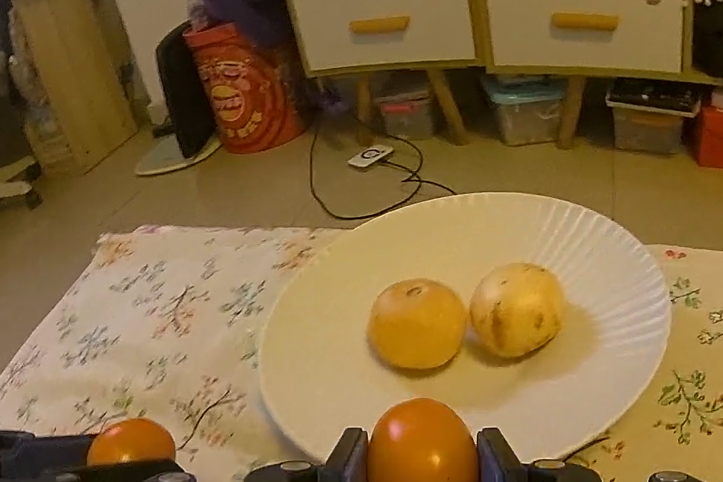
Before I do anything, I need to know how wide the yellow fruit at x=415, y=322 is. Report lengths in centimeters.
5.0 cm
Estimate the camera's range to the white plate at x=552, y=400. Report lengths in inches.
9.6 in
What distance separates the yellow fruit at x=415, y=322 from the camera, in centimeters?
27.7 cm
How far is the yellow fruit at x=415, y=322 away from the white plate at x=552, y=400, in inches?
3.1 in
